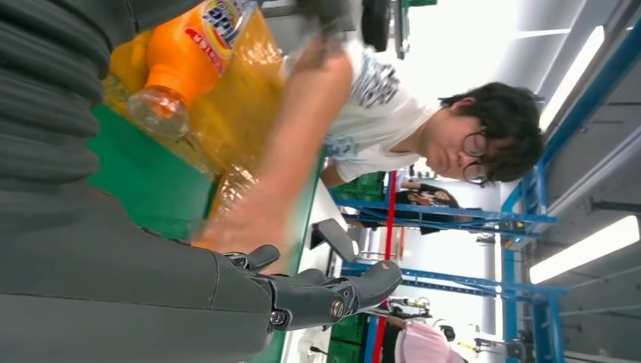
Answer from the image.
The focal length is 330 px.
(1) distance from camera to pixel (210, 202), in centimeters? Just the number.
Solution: 43.9
